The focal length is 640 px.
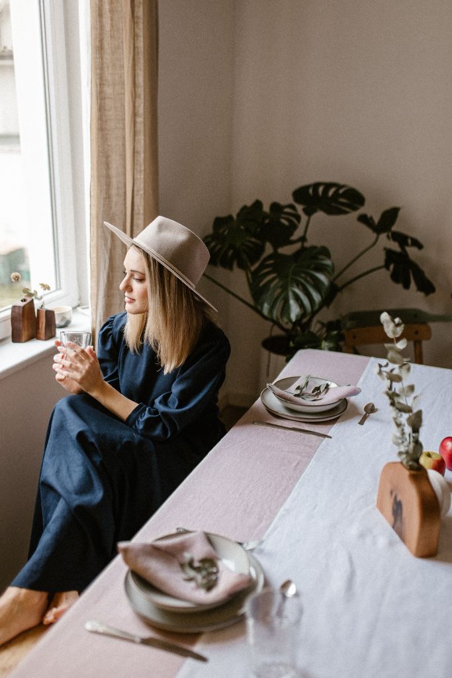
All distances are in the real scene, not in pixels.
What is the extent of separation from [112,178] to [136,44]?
1.44ft

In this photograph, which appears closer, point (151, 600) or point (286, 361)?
point (151, 600)

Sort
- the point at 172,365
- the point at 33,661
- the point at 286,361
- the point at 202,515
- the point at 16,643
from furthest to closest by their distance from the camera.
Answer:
the point at 286,361, the point at 172,365, the point at 16,643, the point at 202,515, the point at 33,661

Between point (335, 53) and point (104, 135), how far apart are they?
4.85 ft

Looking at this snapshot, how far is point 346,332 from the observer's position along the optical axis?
7.97ft

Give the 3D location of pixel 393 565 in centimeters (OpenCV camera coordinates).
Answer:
(27, 37, 104)

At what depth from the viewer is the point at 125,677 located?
0.79 m

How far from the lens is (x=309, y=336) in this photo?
8.82ft

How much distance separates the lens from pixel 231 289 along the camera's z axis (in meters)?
3.47

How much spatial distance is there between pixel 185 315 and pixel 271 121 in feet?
6.11

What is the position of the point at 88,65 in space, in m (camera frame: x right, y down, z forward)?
(-0.45, -0.90, 2.09)

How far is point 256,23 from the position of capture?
3.07 meters

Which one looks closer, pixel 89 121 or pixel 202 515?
pixel 202 515

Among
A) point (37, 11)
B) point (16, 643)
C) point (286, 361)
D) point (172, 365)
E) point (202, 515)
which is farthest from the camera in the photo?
point (286, 361)

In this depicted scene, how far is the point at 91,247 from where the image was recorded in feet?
6.93

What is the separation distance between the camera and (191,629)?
34.1 inches

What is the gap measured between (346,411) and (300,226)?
1.82m

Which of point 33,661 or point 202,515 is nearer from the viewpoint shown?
point 33,661

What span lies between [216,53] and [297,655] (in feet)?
9.04

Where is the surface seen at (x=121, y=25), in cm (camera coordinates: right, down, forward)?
(-33, -99, 202)

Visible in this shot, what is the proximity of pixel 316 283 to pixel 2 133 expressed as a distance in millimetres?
1278

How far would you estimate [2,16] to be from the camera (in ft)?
6.63

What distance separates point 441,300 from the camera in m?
3.17
